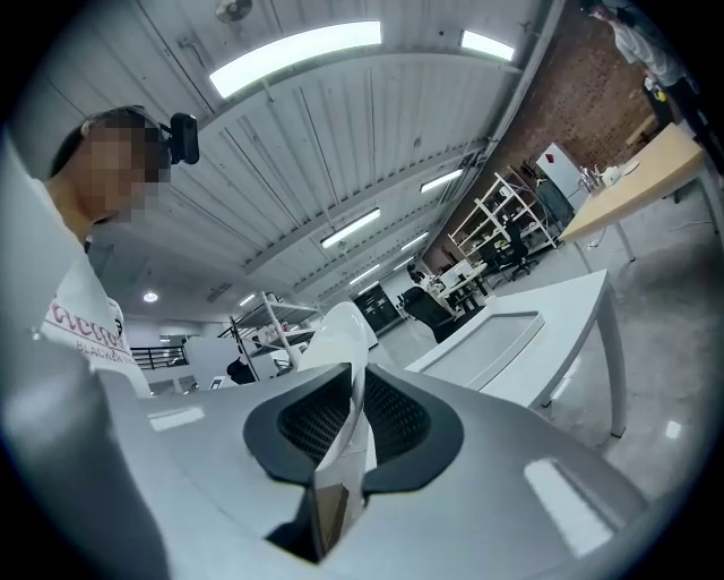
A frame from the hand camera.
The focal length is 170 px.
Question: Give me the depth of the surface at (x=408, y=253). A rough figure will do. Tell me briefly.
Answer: The depth of the surface at (x=408, y=253) is 466 centimeters.

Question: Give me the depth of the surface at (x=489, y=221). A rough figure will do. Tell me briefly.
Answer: The depth of the surface at (x=489, y=221) is 337 centimeters.

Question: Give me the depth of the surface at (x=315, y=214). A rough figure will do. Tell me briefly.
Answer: The depth of the surface at (x=315, y=214) is 234 centimeters.

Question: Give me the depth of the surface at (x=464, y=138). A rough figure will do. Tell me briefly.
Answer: The depth of the surface at (x=464, y=138) is 228 centimeters.

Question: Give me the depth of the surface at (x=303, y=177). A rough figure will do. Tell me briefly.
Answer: The depth of the surface at (x=303, y=177) is 168 centimeters.

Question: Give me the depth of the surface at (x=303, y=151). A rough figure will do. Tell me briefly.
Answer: The depth of the surface at (x=303, y=151) is 140 centimeters.

